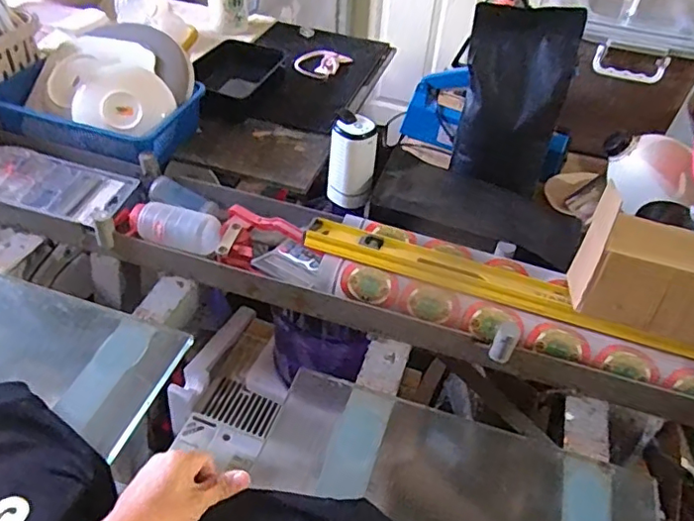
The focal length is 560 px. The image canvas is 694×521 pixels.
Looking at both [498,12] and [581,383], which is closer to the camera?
[581,383]

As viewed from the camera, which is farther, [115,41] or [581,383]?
[115,41]

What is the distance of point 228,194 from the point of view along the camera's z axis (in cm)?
86.9

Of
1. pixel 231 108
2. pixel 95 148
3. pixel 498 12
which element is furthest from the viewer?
pixel 231 108

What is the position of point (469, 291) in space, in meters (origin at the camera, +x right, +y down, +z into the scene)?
(0.156, 0.040, 0.707)

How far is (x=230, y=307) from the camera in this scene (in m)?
1.296

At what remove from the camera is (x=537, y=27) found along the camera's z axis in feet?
2.579

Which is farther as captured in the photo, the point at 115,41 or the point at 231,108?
the point at 231,108

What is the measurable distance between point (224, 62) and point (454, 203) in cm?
68.0

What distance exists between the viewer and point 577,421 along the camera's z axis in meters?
0.647

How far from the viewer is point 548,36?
2.567 feet

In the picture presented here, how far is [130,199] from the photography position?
852 millimetres

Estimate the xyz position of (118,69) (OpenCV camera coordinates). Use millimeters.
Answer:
(-390, -325, 948)

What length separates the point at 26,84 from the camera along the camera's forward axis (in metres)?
1.016

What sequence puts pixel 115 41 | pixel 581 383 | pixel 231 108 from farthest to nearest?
pixel 231 108
pixel 115 41
pixel 581 383

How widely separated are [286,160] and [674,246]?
62.3 centimetres

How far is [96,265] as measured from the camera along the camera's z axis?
2.652 ft

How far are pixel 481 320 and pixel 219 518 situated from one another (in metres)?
0.371

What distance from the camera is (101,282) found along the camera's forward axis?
0.824m

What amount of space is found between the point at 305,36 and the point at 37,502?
119.0 cm

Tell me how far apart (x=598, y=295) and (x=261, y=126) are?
693 millimetres

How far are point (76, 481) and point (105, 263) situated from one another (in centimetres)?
35.0

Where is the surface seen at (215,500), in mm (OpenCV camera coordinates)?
(-125, 228, 528)
